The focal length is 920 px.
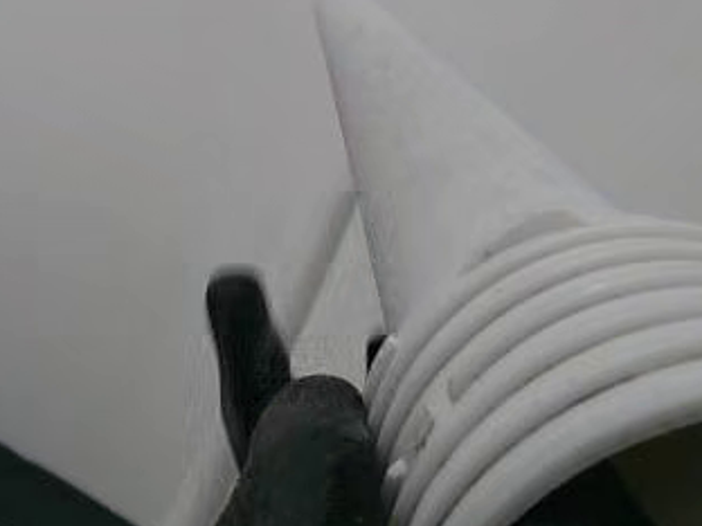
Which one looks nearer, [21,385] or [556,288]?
[556,288]

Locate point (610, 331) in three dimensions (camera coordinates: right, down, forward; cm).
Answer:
(1.9, 0.5, 6.5)

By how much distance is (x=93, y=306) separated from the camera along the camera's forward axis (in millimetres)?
841

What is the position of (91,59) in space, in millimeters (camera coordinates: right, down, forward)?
(-244, -191, 862)

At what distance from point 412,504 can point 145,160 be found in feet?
2.666

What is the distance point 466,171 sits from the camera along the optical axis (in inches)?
4.50

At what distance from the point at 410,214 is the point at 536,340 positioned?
5.0cm

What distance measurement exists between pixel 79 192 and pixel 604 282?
2.723 ft

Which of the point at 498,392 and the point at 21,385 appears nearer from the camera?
the point at 498,392

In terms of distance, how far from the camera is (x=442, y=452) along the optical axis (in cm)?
6.8

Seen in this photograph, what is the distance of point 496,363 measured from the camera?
0.230 ft

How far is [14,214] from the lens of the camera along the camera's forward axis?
2.810 ft

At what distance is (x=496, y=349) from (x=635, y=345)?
0.039 feet

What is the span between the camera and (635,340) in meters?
0.063

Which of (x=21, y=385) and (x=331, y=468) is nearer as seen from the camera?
(x=331, y=468)

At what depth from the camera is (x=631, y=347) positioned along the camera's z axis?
0.063 m

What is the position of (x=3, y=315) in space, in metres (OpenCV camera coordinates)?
(-0.326, 0.050, 0.851)

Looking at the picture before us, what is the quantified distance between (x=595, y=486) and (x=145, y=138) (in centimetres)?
82.5

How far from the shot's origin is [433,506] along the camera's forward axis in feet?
0.214

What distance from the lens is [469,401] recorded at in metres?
0.069
